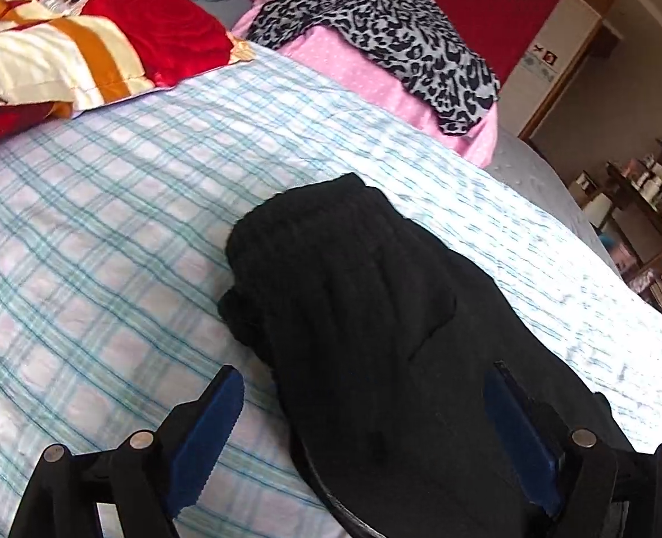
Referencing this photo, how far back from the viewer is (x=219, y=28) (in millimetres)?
363

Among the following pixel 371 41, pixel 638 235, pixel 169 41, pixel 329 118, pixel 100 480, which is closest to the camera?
pixel 100 480

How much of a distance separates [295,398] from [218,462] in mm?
50

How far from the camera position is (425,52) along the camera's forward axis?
68.0cm

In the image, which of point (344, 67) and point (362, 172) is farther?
point (344, 67)

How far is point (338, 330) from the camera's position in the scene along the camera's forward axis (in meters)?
0.14

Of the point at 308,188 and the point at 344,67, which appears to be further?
the point at 344,67

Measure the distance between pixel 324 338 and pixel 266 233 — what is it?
52mm

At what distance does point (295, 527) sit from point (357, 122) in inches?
16.63

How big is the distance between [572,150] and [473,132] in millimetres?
3938

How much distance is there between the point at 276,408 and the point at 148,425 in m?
0.07

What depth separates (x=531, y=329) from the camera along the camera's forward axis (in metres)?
0.33

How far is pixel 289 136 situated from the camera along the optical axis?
35.0 cm

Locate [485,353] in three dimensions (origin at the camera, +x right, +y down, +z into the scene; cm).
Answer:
(10.9, 6.0, 22.3)

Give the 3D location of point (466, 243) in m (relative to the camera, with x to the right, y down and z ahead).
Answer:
(0.158, -0.030, 0.382)

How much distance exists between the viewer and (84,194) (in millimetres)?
183

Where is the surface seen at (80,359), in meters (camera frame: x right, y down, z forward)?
(-0.120, 0.041, 0.128)

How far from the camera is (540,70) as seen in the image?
2.68m

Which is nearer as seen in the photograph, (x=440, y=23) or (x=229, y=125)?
(x=229, y=125)

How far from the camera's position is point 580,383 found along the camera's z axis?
24.0 cm

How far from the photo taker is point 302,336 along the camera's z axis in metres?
0.14

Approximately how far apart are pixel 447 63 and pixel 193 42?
617 mm

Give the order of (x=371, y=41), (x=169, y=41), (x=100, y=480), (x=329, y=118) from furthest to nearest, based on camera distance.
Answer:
1. (x=371, y=41)
2. (x=329, y=118)
3. (x=169, y=41)
4. (x=100, y=480)
